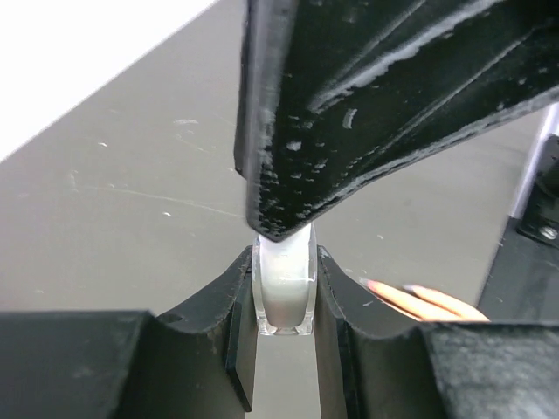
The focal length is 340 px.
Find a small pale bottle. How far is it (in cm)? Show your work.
Location: (284, 265)
Edge pixels: (251, 279), (316, 279)
Apparent size = 316 - 251 = 65 px
Real size: about 2.1 cm
Depth = focal length * real size / apparent size = 340 * 2.1 / 65 = 11.0 cm
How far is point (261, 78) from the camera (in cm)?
6.2
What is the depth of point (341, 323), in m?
0.074
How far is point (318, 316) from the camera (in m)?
0.122
